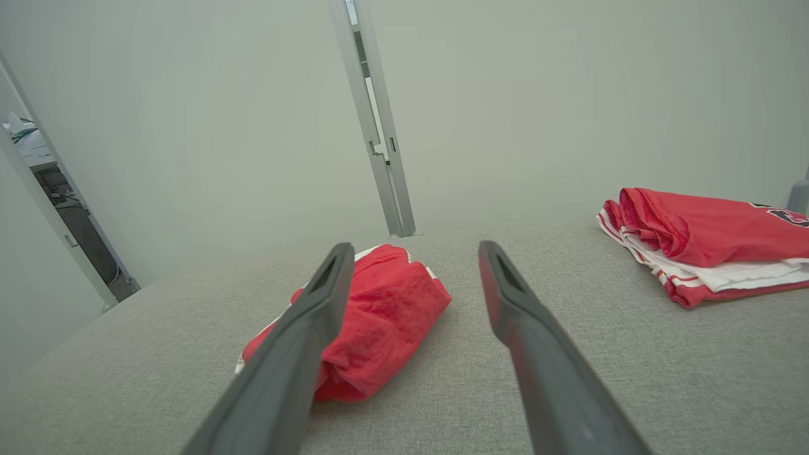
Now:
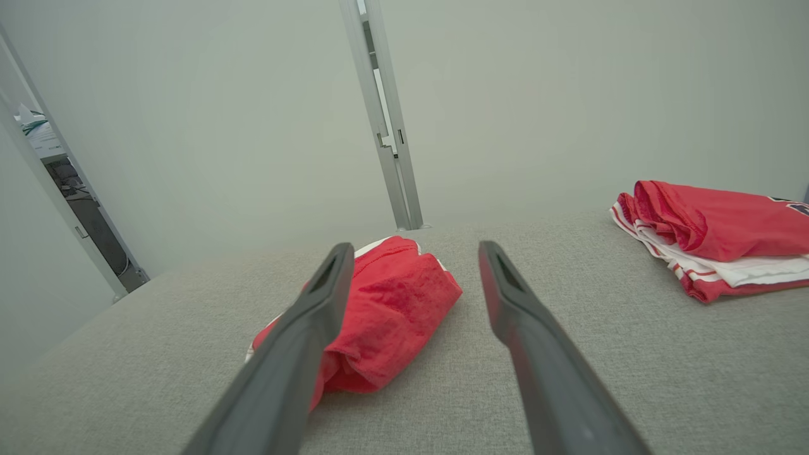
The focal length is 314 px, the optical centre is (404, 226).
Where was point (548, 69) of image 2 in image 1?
[537, 79]
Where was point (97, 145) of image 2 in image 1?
[87, 152]
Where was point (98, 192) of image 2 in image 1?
[89, 200]
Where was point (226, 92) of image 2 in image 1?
[218, 100]
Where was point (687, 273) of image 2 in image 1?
[671, 278]
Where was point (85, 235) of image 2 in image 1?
[74, 244]
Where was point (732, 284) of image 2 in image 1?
[713, 289]
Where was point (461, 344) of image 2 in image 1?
[450, 351]
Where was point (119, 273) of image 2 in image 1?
[109, 282]
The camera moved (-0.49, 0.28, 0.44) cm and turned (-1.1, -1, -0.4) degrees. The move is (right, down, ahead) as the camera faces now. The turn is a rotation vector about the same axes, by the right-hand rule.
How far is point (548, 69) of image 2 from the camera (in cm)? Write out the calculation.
In image 1: (537, 79)
Lens distortion: small
Without the rotation = (537, 79) rotated by (1.1, 1, 0.4) degrees = (546, 71)
Parallax in x = 546 − 548 = -2 px, too small to triangulate
Depth ≈ 66.5 cm
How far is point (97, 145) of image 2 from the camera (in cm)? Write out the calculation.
In image 1: (87, 152)
Lens distortion: too large to triangulate
Depth ≈ 94.8 cm
